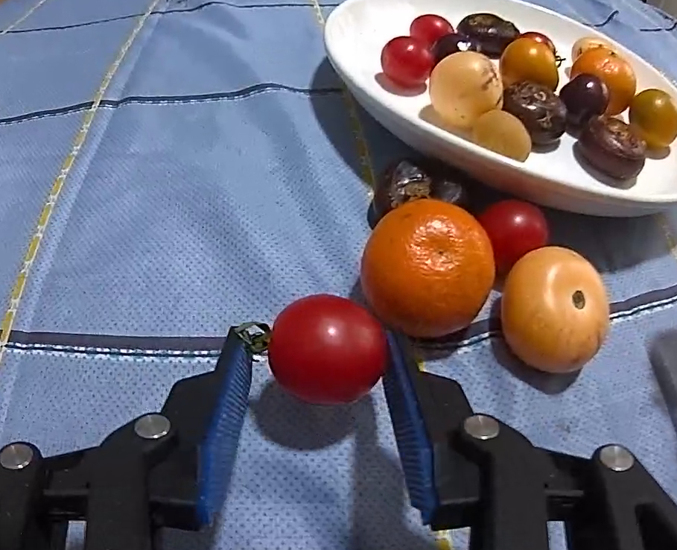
**Question:** the red tomato at 327,349 or the surface at 374,18 nearer to camera
**Answer:** Of the red tomato at 327,349 and the surface at 374,18, the lower depth value goes to the red tomato at 327,349.

**Question:** Less than 0.04 m between the lens and the surface at 226,403? True or false?
**Answer:** false

**Question:** Tell me the distance between the camera and the surface at 20,320. A rough figure will do.
**Answer:** In this image, the depth of the surface at 20,320 is roughly 0.15 m.

**Question:** What's the z-distance of the surface at 238,4 from the camera? A rough figure will do.
**Answer:** The distance from the camera to the surface at 238,4 is 0.35 m.

**Question:** what is distance of the surface at 529,64 to the camera
A rough figure will do.
**Answer:** The surface at 529,64 is at a depth of 0.23 m.

